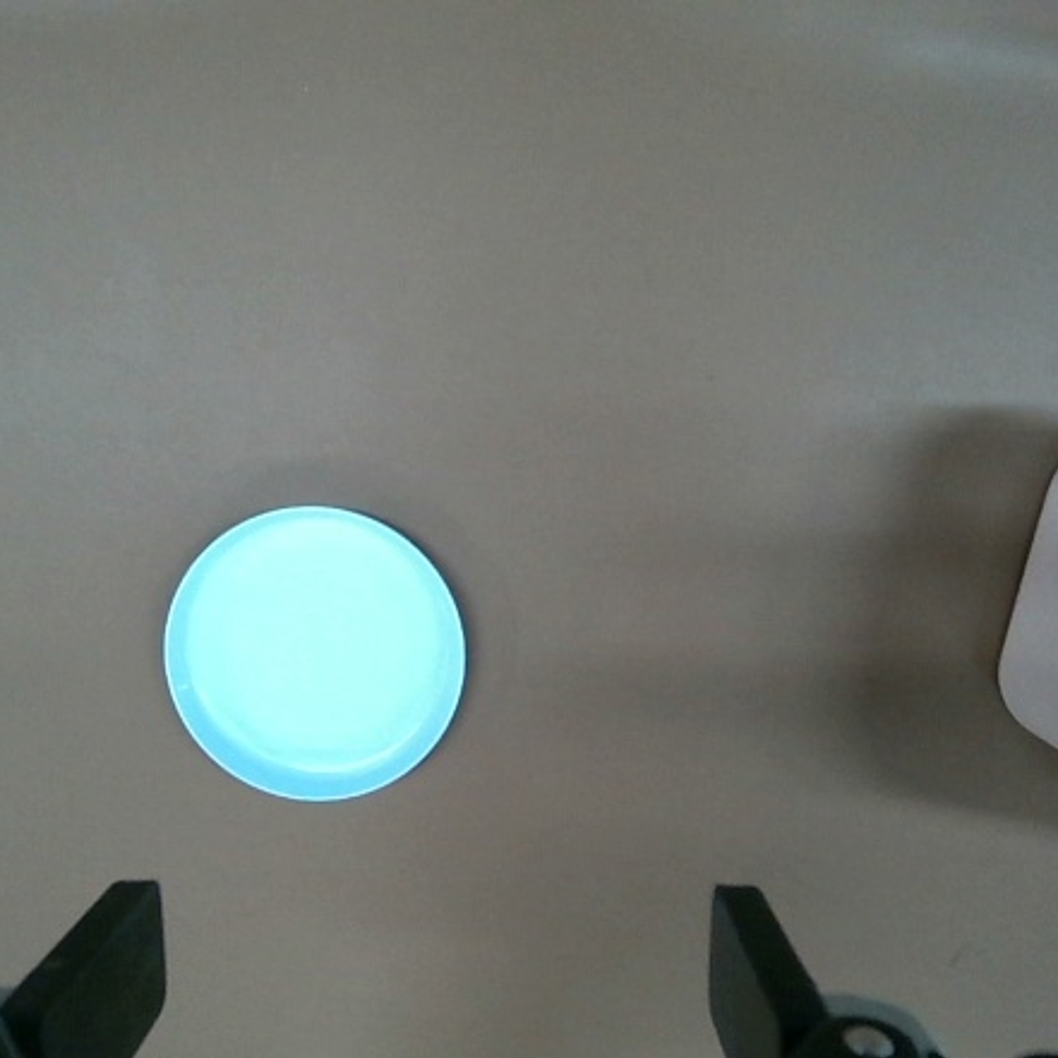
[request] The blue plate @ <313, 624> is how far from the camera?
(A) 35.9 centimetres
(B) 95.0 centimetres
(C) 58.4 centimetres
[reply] (C) 58.4 centimetres
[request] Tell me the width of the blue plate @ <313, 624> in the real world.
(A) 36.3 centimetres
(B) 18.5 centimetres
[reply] (B) 18.5 centimetres
